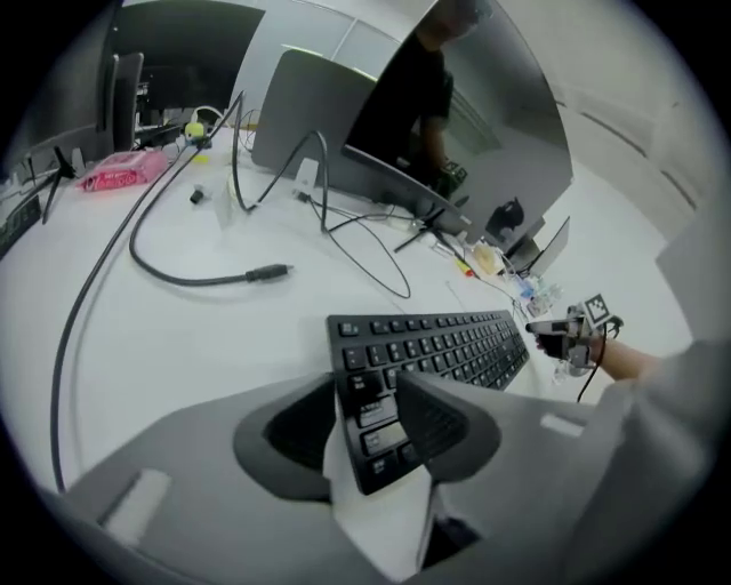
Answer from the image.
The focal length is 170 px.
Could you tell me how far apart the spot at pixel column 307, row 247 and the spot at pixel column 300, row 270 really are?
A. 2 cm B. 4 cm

B. 4 cm

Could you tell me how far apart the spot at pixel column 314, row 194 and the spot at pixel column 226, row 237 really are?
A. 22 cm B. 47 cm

A. 22 cm

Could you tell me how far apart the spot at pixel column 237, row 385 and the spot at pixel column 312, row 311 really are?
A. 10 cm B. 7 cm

A. 10 cm

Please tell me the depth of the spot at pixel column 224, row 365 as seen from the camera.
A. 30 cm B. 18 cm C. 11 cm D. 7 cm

C. 11 cm

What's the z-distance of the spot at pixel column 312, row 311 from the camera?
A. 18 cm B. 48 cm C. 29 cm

A. 18 cm

